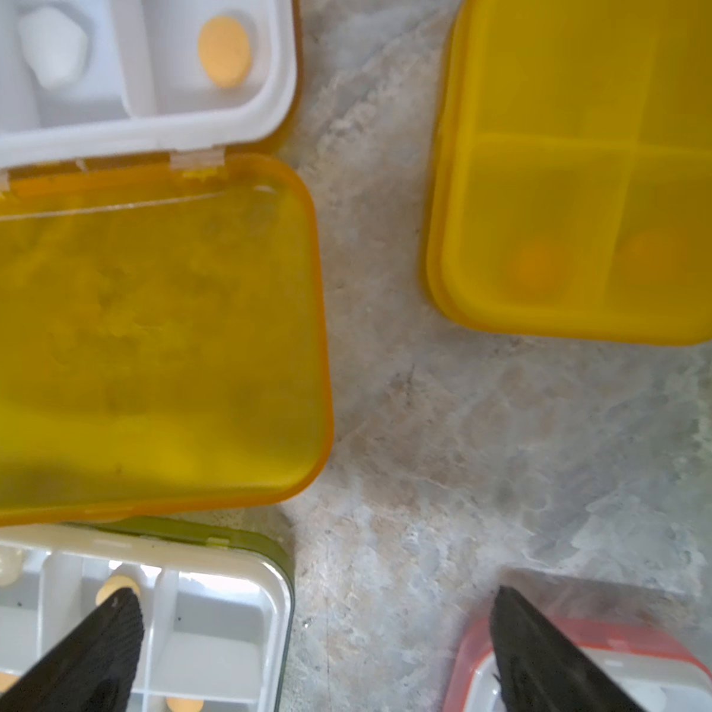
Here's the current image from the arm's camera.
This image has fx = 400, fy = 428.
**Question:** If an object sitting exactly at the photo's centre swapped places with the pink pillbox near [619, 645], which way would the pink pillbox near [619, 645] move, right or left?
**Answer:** left

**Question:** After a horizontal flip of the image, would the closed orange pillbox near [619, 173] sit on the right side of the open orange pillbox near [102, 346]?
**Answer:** no

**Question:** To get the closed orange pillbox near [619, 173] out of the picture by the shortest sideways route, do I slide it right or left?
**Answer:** right

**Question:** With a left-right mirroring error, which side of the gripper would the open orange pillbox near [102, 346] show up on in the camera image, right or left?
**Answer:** right

